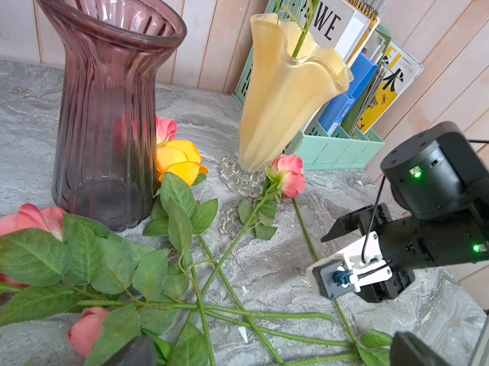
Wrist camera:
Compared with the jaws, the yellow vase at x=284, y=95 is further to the right in the image.
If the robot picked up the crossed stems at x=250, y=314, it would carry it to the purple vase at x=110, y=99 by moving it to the left in the frame.
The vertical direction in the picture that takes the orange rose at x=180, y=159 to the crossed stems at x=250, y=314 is down.
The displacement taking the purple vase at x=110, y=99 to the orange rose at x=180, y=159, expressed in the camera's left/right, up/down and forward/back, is 0.6 inches right, 1.1 inches down and 4.4 inches forward.
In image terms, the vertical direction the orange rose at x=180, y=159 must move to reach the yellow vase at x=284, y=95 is up.
